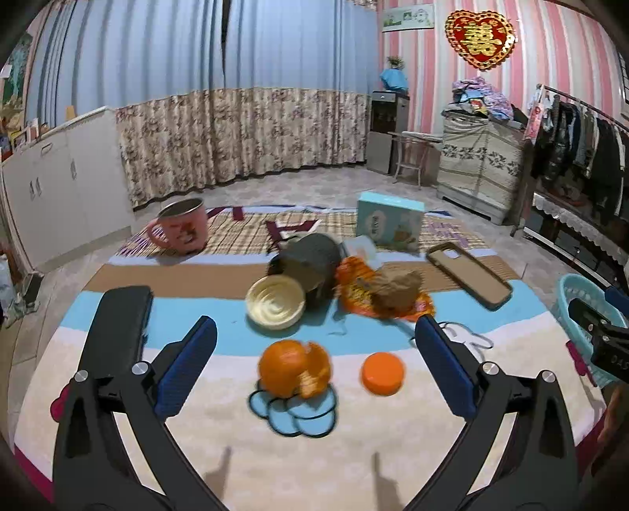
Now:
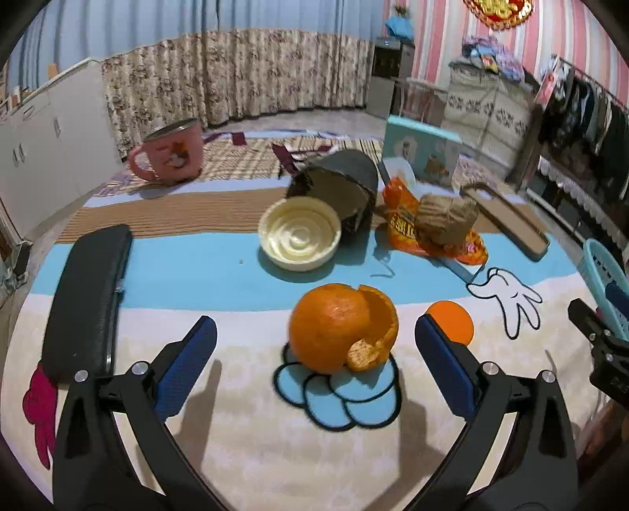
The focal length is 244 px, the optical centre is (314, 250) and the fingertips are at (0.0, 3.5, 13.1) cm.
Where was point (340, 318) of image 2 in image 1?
[286, 360]
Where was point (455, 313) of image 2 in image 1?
[389, 362]
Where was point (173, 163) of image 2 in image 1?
[184, 238]
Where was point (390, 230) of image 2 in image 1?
[347, 298]
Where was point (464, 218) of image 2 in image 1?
[407, 286]
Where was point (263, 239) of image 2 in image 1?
[249, 306]
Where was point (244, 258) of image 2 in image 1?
[236, 319]
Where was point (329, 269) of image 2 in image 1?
[296, 328]
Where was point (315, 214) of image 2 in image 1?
[288, 287]
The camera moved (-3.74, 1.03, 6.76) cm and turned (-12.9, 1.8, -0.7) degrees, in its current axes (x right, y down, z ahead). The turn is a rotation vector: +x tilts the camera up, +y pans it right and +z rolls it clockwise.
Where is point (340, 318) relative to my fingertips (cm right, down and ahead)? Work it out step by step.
Same point in image 1: (286, 360)
Lens distortion: small
Corrected for the turn = (286, 360) rotated by (12.9, -1.8, 0.7) degrees = (279, 299)
Shift in x = 279 − 340 = -61 px
Pixels from centre = 279 − 314 = -35 px
Depth = (focal length × move right − pixels from centre × move ahead) ÷ shift = (244 × (-3.74) − (-35) × 6.76) ÷ (-61) = (-912.56 − (-236.6)) ÷ (-61) = -675.96 ÷ (-61) = 11.1 cm
Right of the camera = (x − centre x) × depth ÷ focal length = (340 − 314) × 11.1 ÷ 244 = 1.2 cm
Down from the camera = (y − centre y) × depth ÷ focal length = (318 − 250) × 11.1 ÷ 244 = 3.1 cm
Offset = (right, down, depth) − fingertips = (1.2, 3.1, 11.1) − (0.0, 3.5, 13.1) = (1.2, -0.4, -2.0) cm
Between the fingers? yes
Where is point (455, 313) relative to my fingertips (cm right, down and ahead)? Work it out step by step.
Same point in image 1: (389, 362)
Lens distortion: too large to triangulate
Estimated depth ≈ 14.2 cm
Right of the camera ≈ 9.6 cm
Down from the camera ≈ 4.3 cm
Offset = (right, down, depth) − fingertips = (9.6, 4.3, 14.2) − (0.0, 3.5, 13.1) = (9.6, 0.8, 1.1) cm
Between the fingers? no
